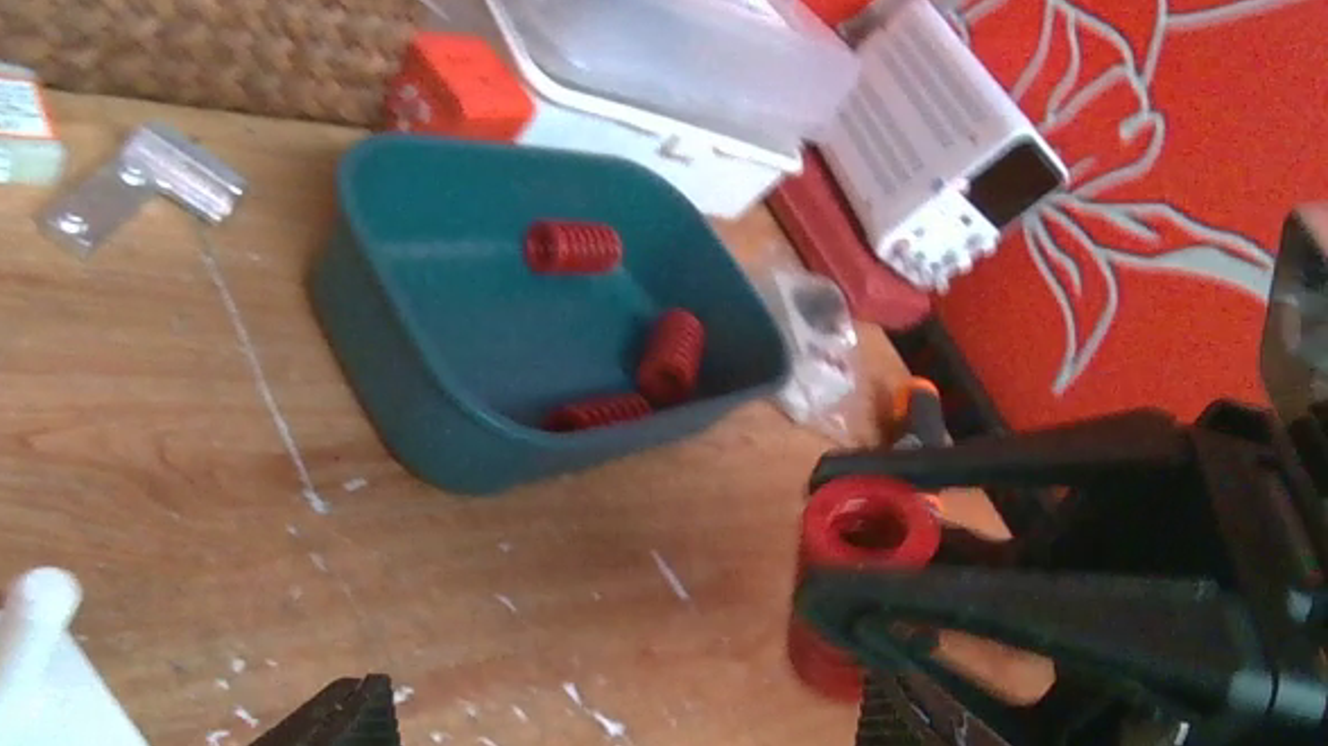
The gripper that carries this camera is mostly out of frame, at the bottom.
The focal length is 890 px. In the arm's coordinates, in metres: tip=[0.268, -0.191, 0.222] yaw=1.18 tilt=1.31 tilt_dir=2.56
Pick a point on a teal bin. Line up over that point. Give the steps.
Teal bin: pixel (406, 315)
Where the gripper would land: below the image
Offset right in the image ~ -0.002 m
Offset up in the image ~ 0.210 m
Image right, in the arm's axes = (cos(yaw), sin(yaw)) = (cos(1.18), sin(1.18)) = (0.381, 0.925)
Image up, in the arm's axes = (-sin(yaw), cos(yaw)) = (-0.925, 0.381)
Move = offset right * image right + offset up * image up = -0.002 * (0.381, 0.925) + 0.210 * (-0.925, 0.381) = (-0.195, 0.078) m
New position = tip + move = (0.268, -0.191) + (-0.195, 0.078) = (0.073, -0.113) m
Distance to move = sqrt((-0.195)**2 + 0.078**2) = 0.210 m
Lined up already (within 0.02 m)? 0.210 >= 0.02, so no
